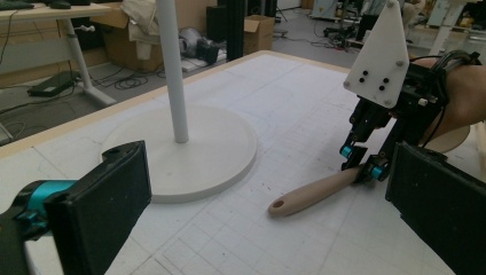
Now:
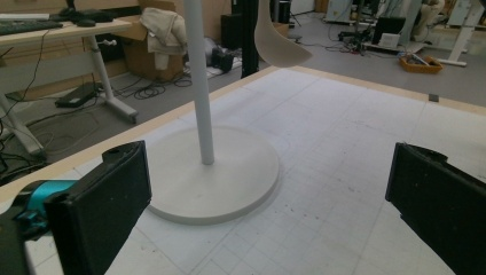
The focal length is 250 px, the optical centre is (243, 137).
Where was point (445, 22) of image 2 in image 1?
[425, 22]
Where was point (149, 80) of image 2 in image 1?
[131, 71]
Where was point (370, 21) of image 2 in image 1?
[355, 18]
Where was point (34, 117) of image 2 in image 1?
[5, 106]
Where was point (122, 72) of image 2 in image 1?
[102, 62]
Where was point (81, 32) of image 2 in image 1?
[55, 14]
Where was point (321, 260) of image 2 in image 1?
[297, 238]
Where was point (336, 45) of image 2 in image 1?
[321, 40]
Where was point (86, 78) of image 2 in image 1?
[62, 67]
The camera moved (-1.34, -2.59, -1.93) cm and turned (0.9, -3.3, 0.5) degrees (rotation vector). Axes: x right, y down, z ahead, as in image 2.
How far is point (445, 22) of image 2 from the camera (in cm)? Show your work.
Same point in image 1: (425, 22)
Lens distortion: small
Without the rotation = (425, 22) rotated by (-0.9, 3.3, -0.5) degrees = (445, 20)
Shift in y = 20 - 22 = -2 px, too small to triangulate
Depth ≈ 355.9 cm
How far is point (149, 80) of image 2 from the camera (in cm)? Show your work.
Same point in image 1: (131, 71)
Lens distortion: small
Without the rotation = (131, 71) rotated by (-0.9, 3.3, -0.5) degrees = (148, 78)
Shift in y = 78 - 80 = -2 px, too small to triangulate
Depth ≈ 246.9 cm
